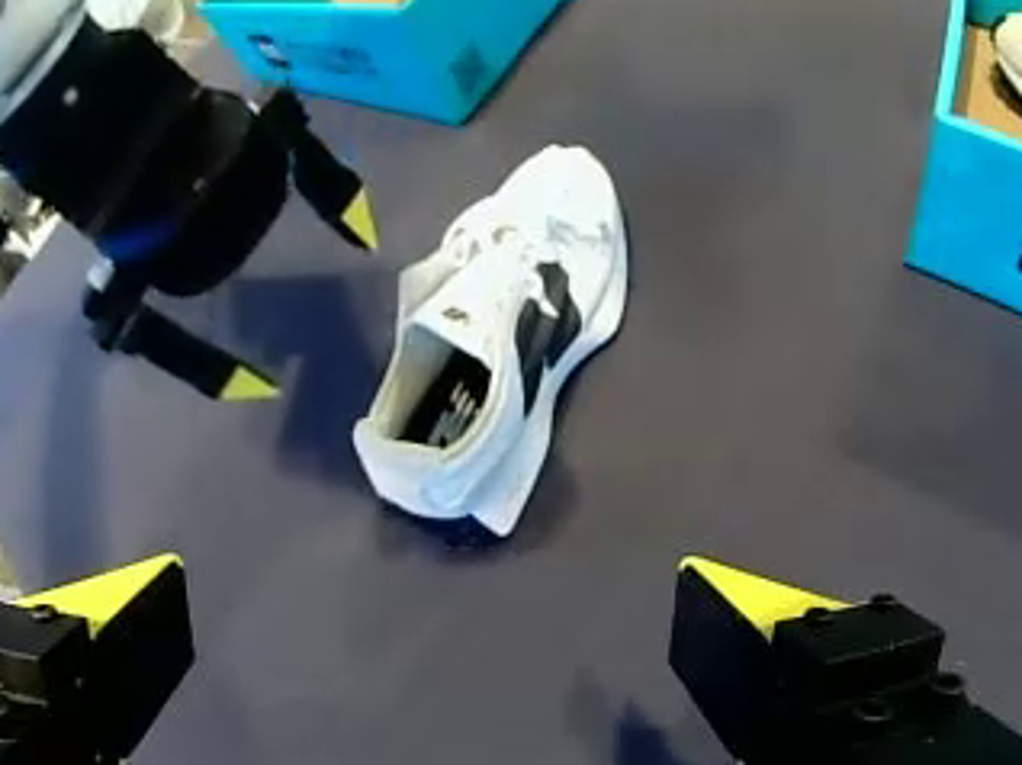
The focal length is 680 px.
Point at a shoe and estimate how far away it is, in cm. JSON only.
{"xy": [486, 342], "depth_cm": 38.0}
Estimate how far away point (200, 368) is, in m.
0.300
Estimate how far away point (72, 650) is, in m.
0.070
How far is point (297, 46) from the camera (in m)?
0.668
